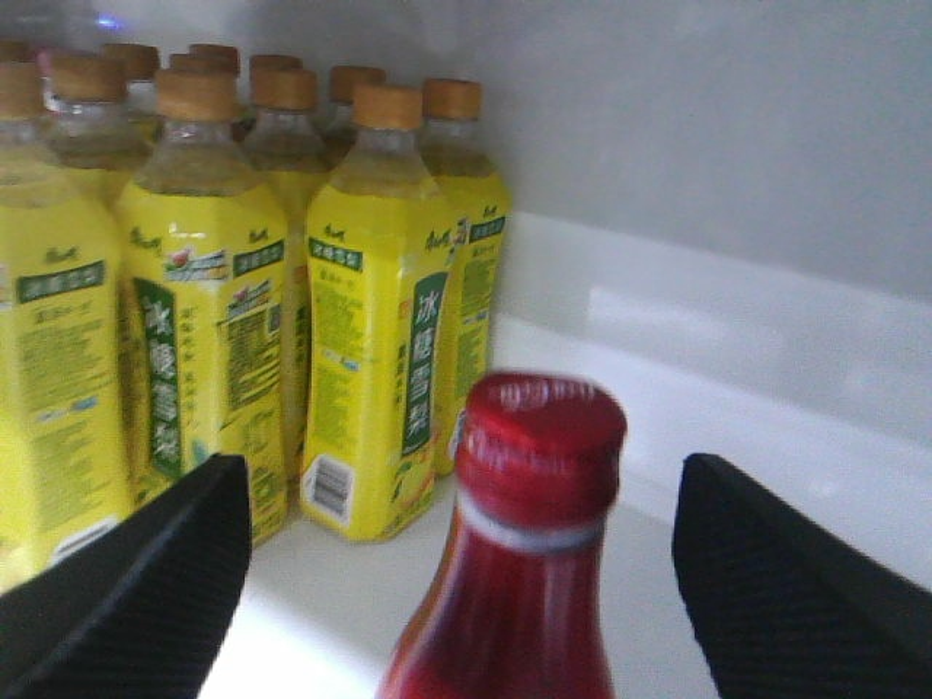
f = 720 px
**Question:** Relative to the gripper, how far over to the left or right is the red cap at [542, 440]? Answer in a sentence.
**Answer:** The horizontal offset in the image from the tool tip to the red cap at [542, 440] is 0.012 m right.

